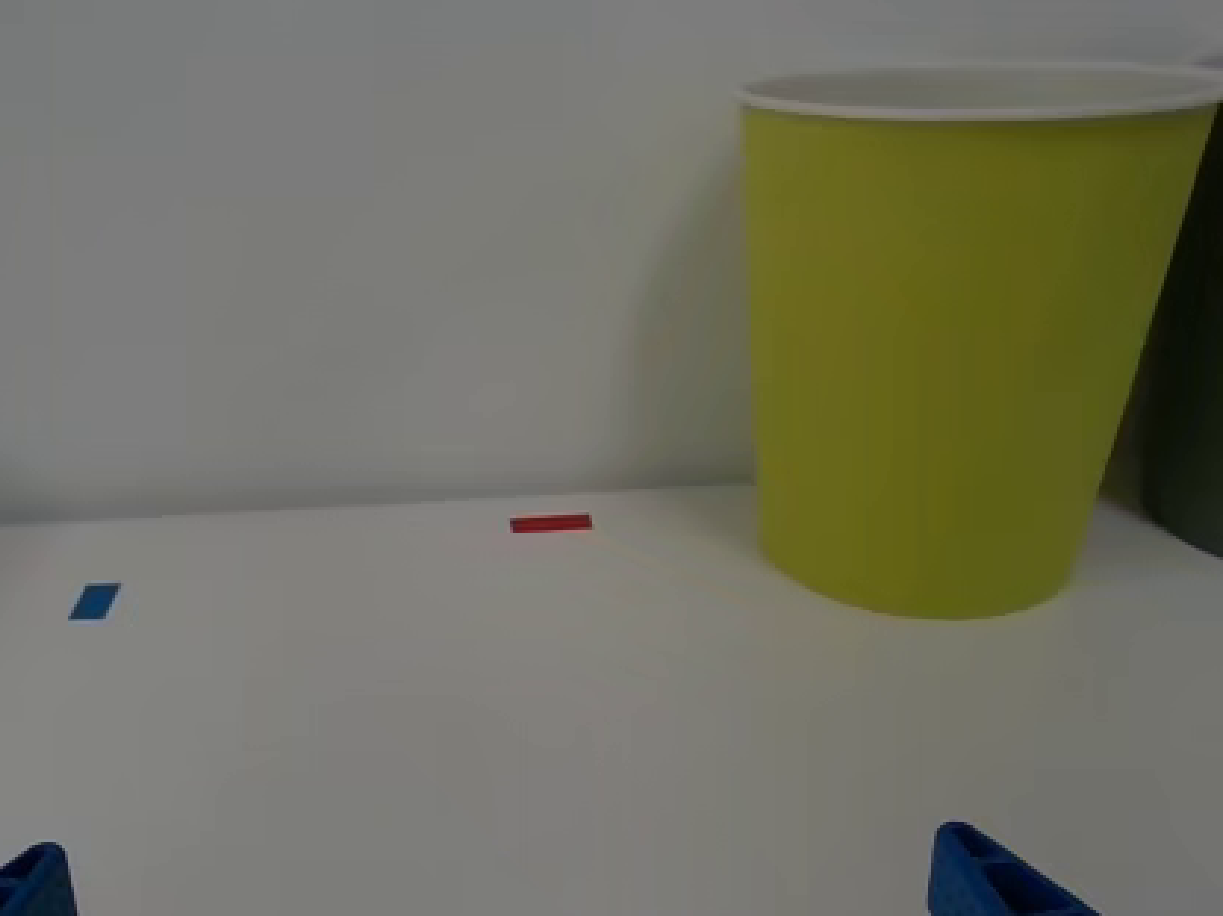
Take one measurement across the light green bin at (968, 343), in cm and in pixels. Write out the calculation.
Actual span ≈ 27.2 cm
Edge pixels: (981, 66), (981, 617)
Span in pixels = 617 − 66 = 551 px
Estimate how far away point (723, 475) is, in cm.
68.7
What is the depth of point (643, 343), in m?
0.65
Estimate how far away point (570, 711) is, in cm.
47.1
